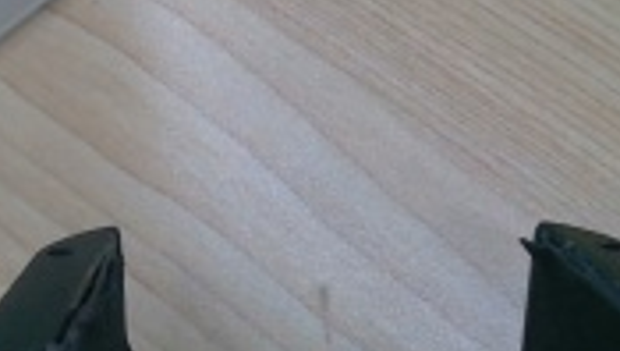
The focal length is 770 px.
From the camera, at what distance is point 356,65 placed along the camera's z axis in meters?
0.152

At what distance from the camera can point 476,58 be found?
0.508 feet

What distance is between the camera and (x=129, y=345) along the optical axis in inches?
4.76

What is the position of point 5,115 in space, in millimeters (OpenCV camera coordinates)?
(-57, -11, 140)

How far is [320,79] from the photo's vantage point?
0.491 ft

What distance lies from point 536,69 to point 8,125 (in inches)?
3.98

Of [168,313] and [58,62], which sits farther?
[58,62]

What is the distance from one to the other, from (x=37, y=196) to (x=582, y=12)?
11.3 cm

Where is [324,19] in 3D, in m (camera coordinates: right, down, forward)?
(0.002, -0.031, 0.157)

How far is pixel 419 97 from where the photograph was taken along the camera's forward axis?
0.490 ft

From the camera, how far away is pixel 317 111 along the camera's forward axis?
0.146 meters

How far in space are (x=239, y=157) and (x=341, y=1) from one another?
42mm

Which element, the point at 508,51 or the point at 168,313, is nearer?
the point at 168,313

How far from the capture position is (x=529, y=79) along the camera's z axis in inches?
6.04

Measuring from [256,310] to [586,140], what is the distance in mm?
70

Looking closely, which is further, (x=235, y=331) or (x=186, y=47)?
(x=186, y=47)

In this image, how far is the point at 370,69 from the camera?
0.498 feet

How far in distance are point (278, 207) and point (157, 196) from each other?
0.070 ft

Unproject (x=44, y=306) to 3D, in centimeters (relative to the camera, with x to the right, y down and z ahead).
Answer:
(-2.7, 1.3, 7.7)

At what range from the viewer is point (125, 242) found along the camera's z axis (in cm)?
13.0

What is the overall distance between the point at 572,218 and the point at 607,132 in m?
0.020
